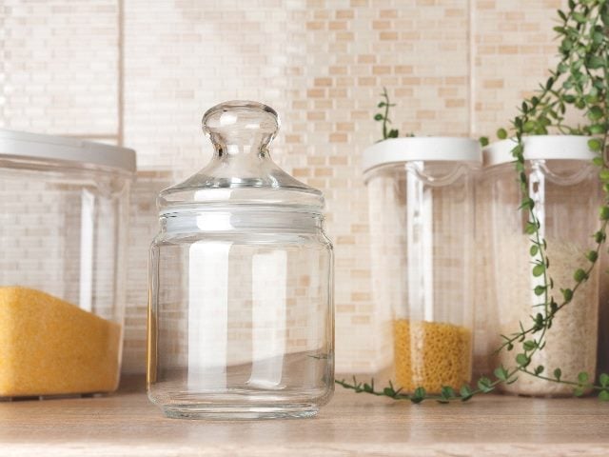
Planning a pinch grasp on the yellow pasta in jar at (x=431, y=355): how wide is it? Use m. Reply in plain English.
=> In reality, the yellow pasta in jar at (x=431, y=355) is 0.051 meters wide.
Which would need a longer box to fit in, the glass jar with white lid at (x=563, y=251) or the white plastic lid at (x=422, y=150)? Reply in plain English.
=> Regardless of how they appear in the image, the bigger of the glass jar with white lid at (x=563, y=251) and the white plastic lid at (x=422, y=150) is the glass jar with white lid.
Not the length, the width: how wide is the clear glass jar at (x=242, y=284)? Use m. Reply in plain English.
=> The width across the clear glass jar at (x=242, y=284) works out to 0.105 meters.
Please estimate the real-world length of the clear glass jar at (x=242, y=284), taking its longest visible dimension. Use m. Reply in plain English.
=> In real life, the clear glass jar at (x=242, y=284) is about 0.185 meters long.
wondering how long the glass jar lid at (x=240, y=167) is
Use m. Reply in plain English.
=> Taking its longest dimension, the glass jar lid at (x=240, y=167) measures about 0.095 meters.
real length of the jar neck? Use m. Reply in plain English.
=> At full length, the jar neck measures close to 0.095 meters.
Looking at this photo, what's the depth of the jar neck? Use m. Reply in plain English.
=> The scene depth at the jar neck is 0.807 meters.
